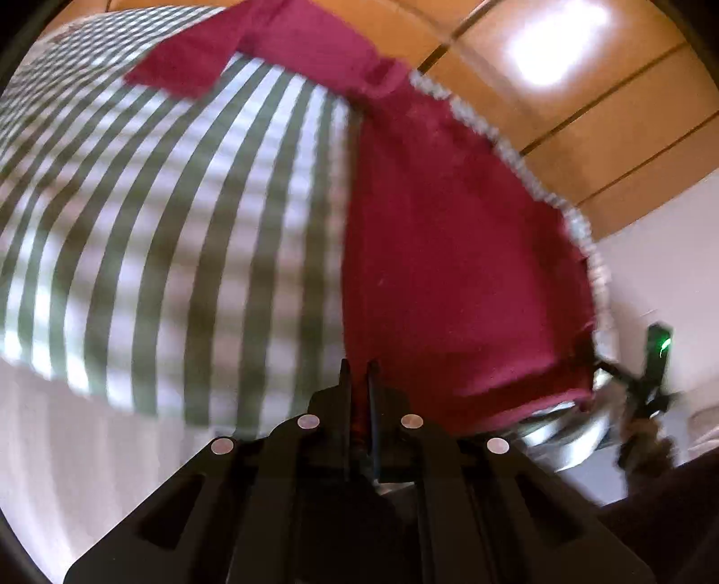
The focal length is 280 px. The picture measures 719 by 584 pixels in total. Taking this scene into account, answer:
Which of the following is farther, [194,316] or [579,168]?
[579,168]

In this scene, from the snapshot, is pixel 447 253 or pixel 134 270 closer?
pixel 134 270

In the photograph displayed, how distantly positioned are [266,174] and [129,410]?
17.4 cm

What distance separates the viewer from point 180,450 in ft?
0.35

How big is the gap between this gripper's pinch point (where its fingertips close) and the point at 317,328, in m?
0.05

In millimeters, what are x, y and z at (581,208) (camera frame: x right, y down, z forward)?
(885, -380, 796)

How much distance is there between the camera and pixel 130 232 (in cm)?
11.3

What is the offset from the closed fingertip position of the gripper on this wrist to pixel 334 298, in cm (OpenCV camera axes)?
(-1.5, -3.8, 4.5)

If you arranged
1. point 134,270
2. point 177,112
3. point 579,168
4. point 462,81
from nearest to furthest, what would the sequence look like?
point 134,270 → point 177,112 → point 462,81 → point 579,168

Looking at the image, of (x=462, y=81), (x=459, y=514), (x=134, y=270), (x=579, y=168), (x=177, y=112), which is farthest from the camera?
(x=579, y=168)

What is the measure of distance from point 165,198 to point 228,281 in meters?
0.07

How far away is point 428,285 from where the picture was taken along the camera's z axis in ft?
0.60

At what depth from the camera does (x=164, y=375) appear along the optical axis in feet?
0.37

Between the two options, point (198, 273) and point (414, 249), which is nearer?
point (198, 273)

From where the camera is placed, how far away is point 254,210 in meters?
0.16

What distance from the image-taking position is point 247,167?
17.0cm

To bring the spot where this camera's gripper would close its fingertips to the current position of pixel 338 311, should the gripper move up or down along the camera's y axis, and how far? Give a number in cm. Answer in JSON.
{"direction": "up", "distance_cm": 3.0}

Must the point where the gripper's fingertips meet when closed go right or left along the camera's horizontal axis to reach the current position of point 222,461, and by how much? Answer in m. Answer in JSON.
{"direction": "left", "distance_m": 0.033}

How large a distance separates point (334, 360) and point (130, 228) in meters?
0.15

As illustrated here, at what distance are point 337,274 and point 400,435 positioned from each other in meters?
0.13

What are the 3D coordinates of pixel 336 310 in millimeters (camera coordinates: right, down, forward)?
(-14, 4, 175)

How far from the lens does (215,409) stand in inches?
4.97

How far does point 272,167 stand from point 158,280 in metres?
0.12

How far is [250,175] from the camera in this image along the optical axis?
6.68 inches

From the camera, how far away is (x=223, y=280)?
142 millimetres

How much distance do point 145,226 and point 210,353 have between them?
0.270 ft

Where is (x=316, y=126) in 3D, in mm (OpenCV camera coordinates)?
(-39, -166, 221)
